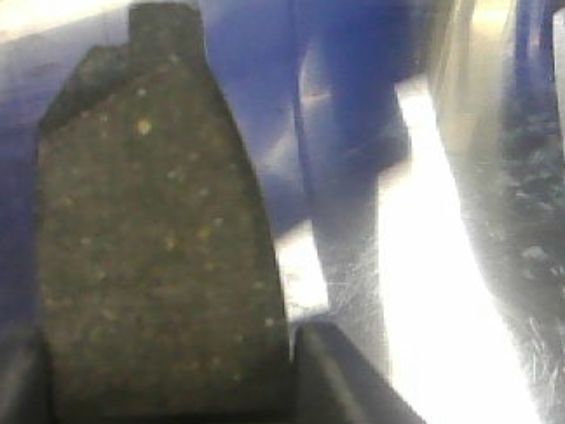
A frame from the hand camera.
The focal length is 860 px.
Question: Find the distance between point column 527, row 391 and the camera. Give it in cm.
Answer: 38.1 centimetres

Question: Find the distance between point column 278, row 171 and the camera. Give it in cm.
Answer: 47.4 centimetres

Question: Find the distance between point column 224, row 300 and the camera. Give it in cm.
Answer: 11.8 centimetres

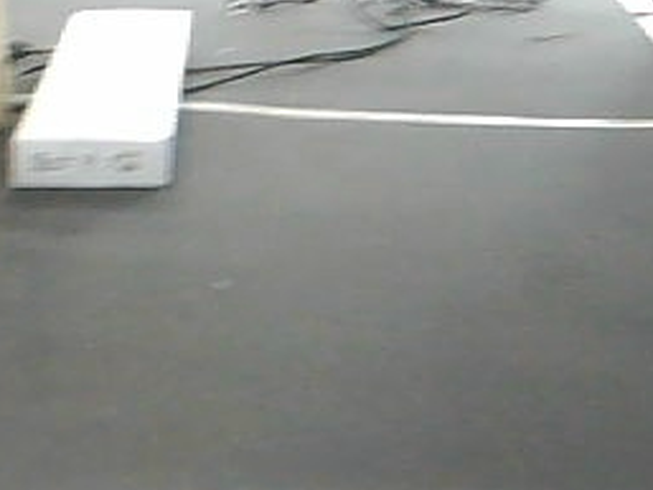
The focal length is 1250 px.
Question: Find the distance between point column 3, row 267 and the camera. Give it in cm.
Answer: 93.2 centimetres

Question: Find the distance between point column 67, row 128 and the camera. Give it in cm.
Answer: 111.8 centimetres

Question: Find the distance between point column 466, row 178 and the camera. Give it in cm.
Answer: 117.0 centimetres

